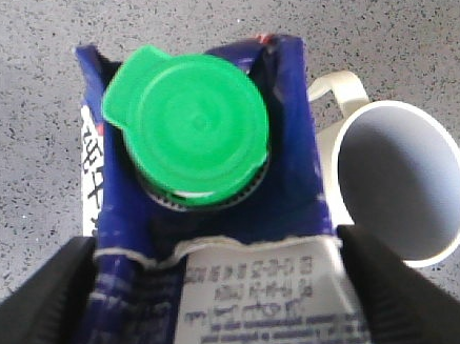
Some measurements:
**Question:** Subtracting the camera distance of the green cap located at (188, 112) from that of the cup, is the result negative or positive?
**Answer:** positive

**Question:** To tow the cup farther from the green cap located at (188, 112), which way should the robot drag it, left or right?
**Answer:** right

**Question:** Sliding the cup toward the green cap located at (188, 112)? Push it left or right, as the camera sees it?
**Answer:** left

